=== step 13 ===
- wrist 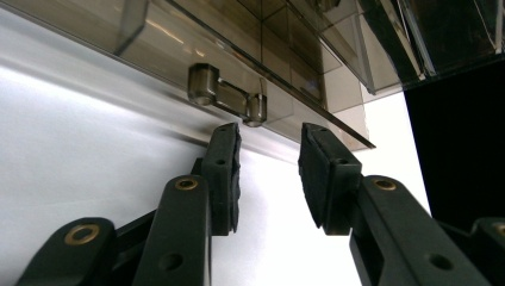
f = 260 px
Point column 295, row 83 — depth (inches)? about 6.6 inches
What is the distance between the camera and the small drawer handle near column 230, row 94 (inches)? about 3.2 inches
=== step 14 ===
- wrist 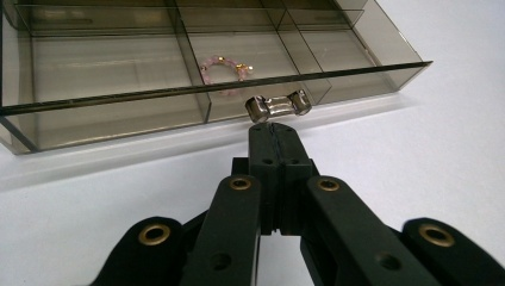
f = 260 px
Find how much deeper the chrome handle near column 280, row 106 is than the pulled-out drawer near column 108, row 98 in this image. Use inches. about 1.6 inches
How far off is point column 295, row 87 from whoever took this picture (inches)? about 5.3 inches
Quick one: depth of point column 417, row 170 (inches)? about 6.2 inches
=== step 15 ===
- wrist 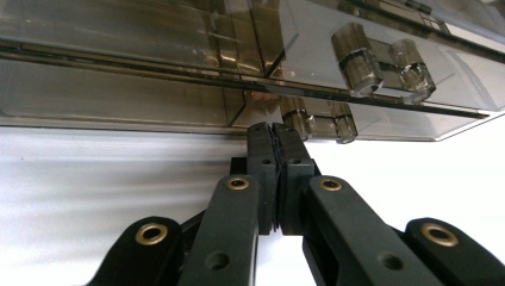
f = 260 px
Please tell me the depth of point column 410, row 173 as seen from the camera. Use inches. about 5.9 inches
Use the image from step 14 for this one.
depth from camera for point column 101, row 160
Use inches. about 4.4 inches
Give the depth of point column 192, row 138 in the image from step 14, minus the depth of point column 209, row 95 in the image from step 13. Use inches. 2.1 inches
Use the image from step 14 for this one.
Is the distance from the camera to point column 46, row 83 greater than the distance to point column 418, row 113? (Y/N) N
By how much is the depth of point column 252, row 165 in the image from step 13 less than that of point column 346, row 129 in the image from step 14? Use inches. 1.5 inches
